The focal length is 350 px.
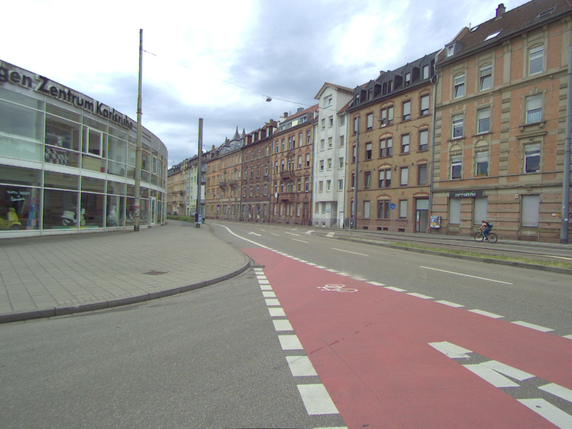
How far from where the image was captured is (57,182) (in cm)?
2018

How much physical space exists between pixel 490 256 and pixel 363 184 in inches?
1190

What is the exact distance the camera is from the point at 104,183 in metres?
20.3

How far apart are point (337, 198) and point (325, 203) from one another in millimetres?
2564

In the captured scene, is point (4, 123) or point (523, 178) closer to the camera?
point (4, 123)

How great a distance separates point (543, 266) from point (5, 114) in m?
23.4

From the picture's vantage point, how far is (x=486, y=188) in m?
30.1

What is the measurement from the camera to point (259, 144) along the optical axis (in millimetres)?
66413

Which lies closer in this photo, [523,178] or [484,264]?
[484,264]

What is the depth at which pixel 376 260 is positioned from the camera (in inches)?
482

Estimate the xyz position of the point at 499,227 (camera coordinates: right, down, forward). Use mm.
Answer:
(16936, 1011, 29037)

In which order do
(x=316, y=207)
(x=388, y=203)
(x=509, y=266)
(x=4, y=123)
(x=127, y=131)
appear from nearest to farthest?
(x=509, y=266) < (x=4, y=123) < (x=127, y=131) < (x=388, y=203) < (x=316, y=207)

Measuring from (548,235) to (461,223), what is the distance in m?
6.60

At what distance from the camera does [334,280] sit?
834cm

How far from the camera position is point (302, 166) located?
53534 mm

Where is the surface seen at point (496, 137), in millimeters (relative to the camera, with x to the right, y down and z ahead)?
(16977, -6009, 29597)

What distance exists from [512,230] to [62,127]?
31477 mm

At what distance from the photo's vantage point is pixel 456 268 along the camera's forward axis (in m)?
10.7

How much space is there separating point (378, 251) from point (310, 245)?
319 cm

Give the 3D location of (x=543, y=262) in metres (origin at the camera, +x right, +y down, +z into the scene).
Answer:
(7.78, 1.40, 11.11)

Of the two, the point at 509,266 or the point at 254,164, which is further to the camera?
the point at 254,164

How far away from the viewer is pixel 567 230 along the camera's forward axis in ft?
83.8

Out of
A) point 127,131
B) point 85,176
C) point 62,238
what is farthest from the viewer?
point 127,131
